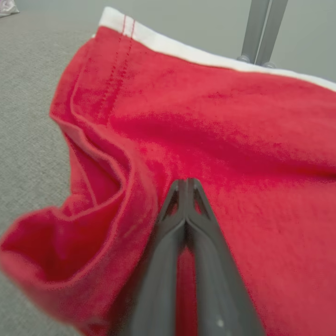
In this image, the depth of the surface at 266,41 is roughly 525 millimetres.
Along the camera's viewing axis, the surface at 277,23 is 488 millimetres out.
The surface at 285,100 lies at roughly 114 millimetres from the camera.
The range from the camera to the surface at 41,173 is 154 millimetres.
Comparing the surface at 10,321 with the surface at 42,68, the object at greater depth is the surface at 42,68.
